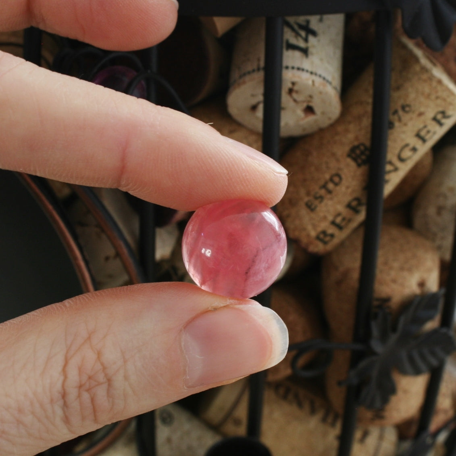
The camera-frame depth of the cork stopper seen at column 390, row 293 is 15.1 cm.
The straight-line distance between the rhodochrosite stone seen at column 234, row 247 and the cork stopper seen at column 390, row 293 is 6.3 cm.
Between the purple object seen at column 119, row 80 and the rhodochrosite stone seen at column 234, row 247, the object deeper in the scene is the purple object.
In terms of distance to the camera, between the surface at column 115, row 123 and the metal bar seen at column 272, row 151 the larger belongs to the metal bar seen at column 272, row 151.
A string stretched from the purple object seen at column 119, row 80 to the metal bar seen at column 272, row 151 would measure 3.2 cm.
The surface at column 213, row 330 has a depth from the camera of 10.6 cm.
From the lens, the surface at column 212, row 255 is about 10.0 cm away.
